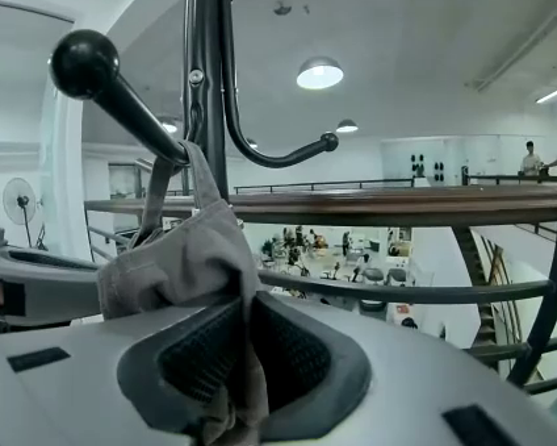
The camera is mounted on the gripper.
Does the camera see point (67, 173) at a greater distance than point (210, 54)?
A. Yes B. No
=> A
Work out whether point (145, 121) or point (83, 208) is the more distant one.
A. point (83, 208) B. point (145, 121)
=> A
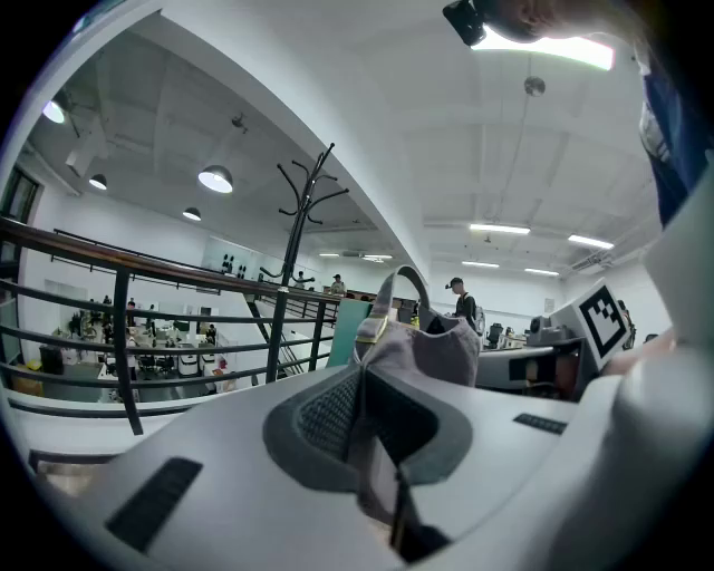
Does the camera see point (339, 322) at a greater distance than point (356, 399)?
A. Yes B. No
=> A
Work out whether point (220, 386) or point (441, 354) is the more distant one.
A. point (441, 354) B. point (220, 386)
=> B
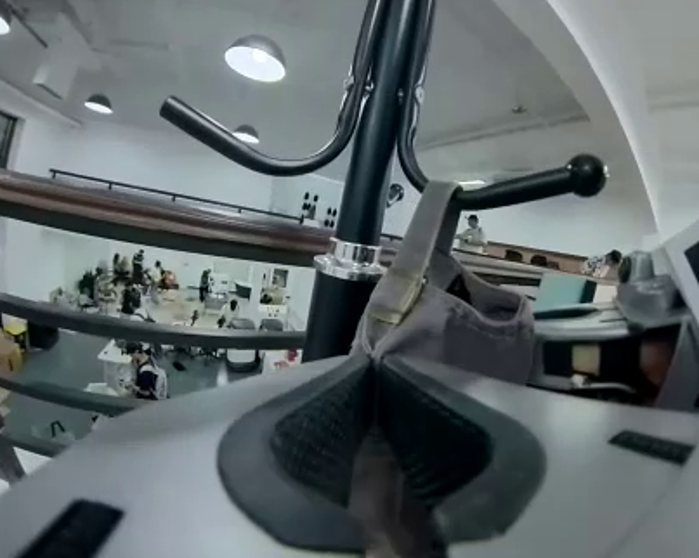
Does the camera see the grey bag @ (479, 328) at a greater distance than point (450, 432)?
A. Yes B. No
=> A
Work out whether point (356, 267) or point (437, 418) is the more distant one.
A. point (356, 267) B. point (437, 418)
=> A
